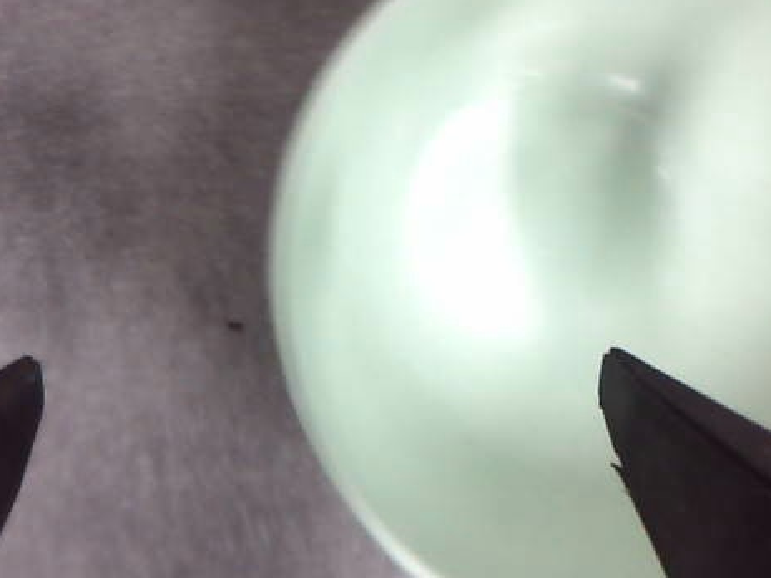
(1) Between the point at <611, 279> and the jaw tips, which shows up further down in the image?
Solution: The jaw tips.
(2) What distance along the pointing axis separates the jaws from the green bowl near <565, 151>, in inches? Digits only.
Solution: 3.3
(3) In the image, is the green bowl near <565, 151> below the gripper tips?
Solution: No.
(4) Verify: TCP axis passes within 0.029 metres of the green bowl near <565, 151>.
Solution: No.
